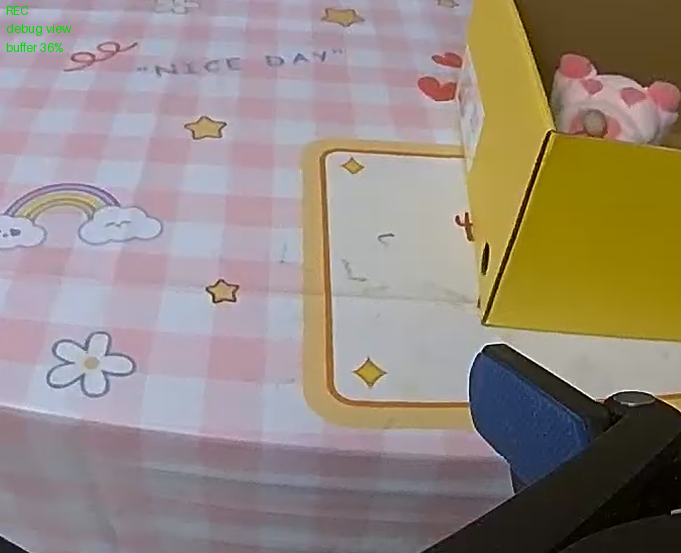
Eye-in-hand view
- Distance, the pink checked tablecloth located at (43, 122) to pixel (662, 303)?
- 39.5 centimetres.
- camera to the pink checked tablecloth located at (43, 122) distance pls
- 46.6 centimetres.
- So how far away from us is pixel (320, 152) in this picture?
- 47.5 centimetres.
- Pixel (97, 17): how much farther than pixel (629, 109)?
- 15.4 centimetres.
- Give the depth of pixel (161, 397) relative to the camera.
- 33.2 centimetres.
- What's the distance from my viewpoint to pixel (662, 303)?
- 36.7 centimetres.
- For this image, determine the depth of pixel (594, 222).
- 33.2 centimetres.
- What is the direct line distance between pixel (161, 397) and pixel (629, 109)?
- 31.0 centimetres.
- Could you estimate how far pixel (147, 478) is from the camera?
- 33.9 centimetres.
